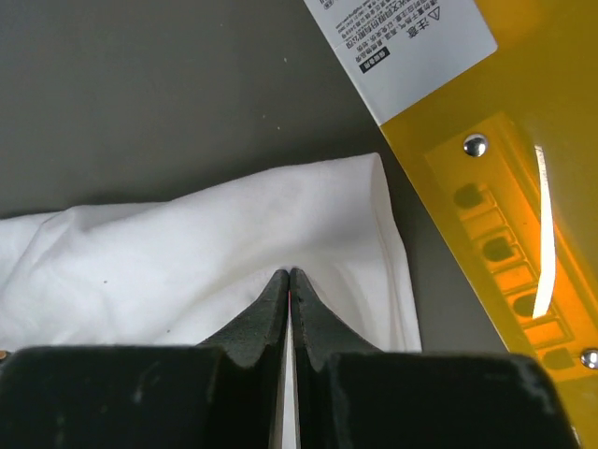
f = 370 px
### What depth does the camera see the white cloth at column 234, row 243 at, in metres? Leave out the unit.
0.170

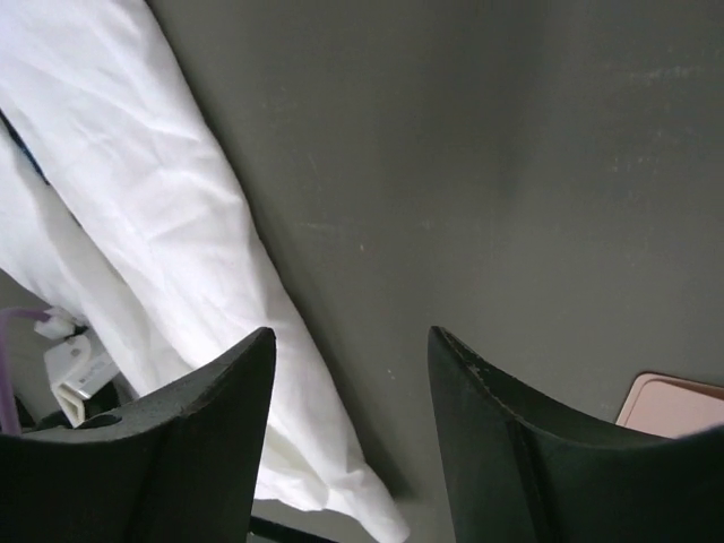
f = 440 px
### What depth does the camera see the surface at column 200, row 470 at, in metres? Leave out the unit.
0.077

